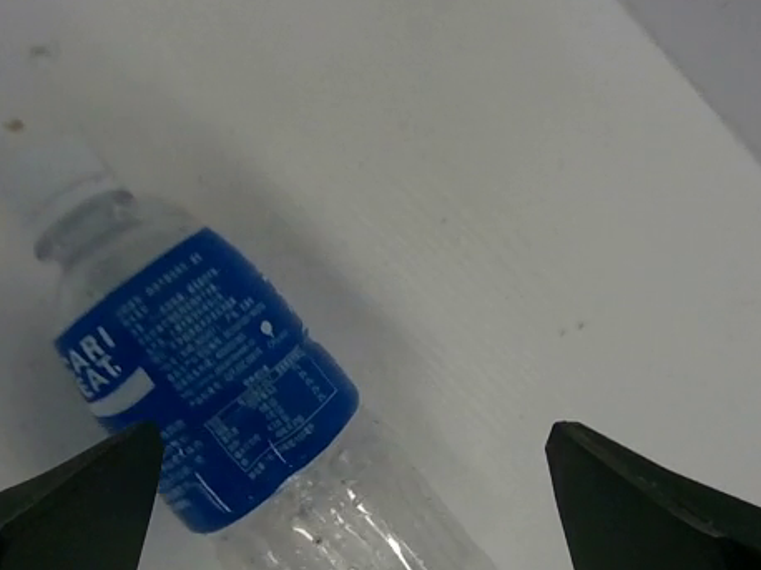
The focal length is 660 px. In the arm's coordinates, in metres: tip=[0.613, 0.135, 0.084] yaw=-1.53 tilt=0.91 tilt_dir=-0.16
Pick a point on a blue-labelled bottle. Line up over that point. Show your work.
Blue-labelled bottle: pixel (176, 338)
Spot straight below the gripper: (320, 427)
Offset right in the picture ≈ -0.039 m
Offset up in the picture ≈ 0.025 m
Picture right, in the arm's axes = (cos(yaw), sin(yaw)) = (cos(-1.53), sin(-1.53)) = (0.041, -0.999)
Picture up, in the arm's axes = (-sin(yaw), cos(yaw)) = (0.999, 0.041)
Move = offset right * picture right + offset up * picture up = -0.039 * (0.041, -0.999) + 0.025 * (0.999, 0.041) = (0.023, 0.040) m
Goal = tip + move = (0.613, 0.135) + (0.023, 0.040) = (0.636, 0.175) m
Distance to move = sqrt(0.023^2 + 0.040^2) = 0.046 m
Already lined up (within 0.02 m)? 0.046 >= 0.02, so no
